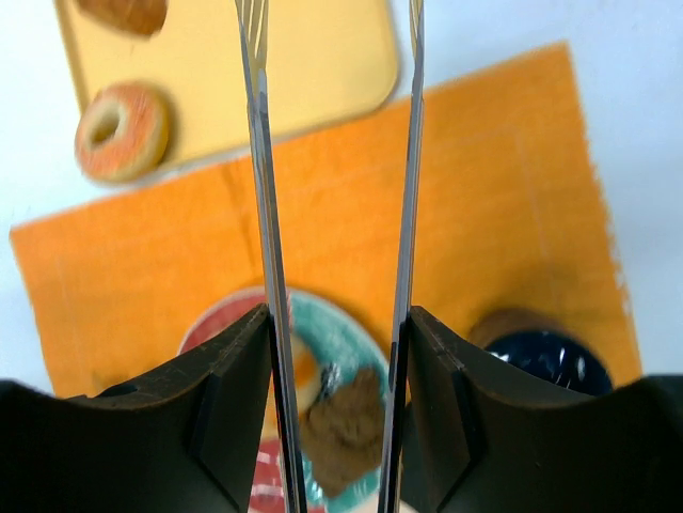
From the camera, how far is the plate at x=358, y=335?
13.8 in.
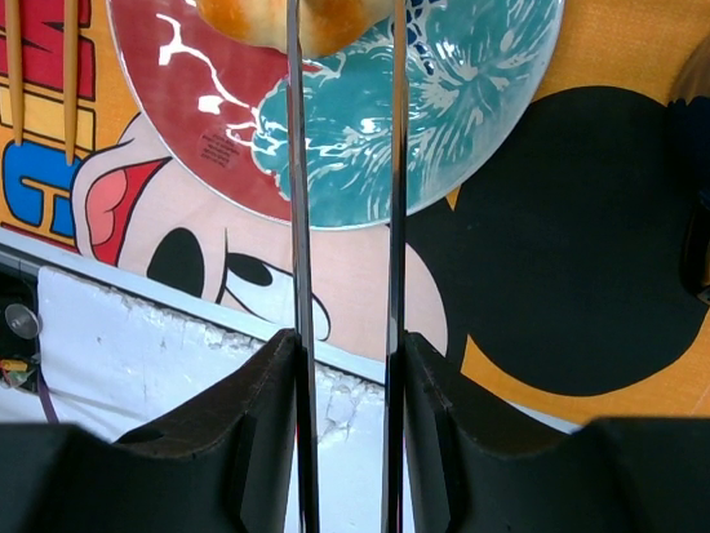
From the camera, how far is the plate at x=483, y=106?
9.1 in.
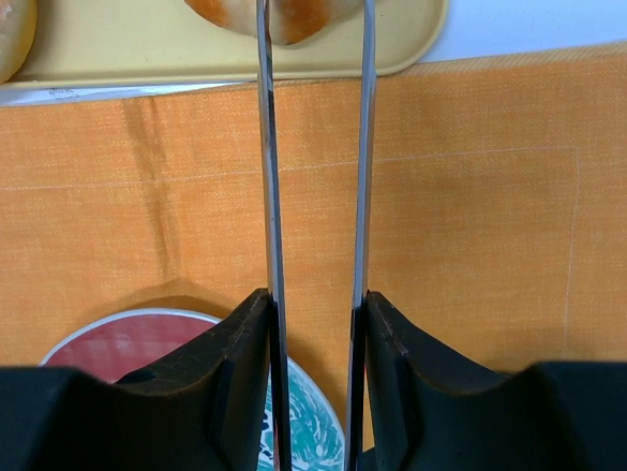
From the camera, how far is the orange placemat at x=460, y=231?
9.6 in.
